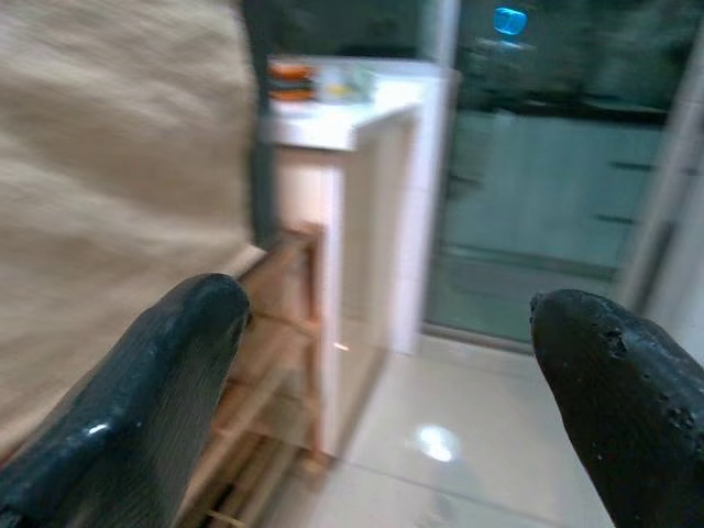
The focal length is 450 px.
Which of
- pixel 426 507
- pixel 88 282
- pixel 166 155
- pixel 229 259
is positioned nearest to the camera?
pixel 88 282

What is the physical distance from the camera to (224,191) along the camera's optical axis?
1.508ft

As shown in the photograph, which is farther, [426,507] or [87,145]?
[426,507]

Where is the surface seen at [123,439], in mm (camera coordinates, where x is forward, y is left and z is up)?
(57, 29, -23)

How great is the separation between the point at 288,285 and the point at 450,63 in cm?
74.1

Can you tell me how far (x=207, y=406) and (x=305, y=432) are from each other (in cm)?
84.8

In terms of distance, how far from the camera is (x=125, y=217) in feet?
1.102

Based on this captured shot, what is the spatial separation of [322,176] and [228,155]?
28.3 centimetres

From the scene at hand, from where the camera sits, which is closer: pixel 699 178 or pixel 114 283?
pixel 114 283

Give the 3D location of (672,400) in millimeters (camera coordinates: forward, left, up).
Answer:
(61, -45, -20)

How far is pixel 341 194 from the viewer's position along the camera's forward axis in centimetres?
72.8

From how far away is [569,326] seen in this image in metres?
0.084

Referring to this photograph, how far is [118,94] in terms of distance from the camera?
307 millimetres

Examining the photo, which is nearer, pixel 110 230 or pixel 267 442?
pixel 110 230

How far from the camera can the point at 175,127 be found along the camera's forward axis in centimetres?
36.5

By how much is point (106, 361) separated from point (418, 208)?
1170 millimetres

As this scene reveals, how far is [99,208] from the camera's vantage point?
1.025 ft

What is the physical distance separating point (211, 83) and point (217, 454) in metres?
0.428

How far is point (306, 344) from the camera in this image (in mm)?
796

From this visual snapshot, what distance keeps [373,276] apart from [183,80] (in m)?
0.696

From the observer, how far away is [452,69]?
3.697 feet

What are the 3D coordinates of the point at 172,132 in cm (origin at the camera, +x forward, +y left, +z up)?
(36.2, 14.6, 10.1)

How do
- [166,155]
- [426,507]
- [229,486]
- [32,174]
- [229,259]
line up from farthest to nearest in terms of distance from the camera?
[426,507], [229,486], [229,259], [166,155], [32,174]
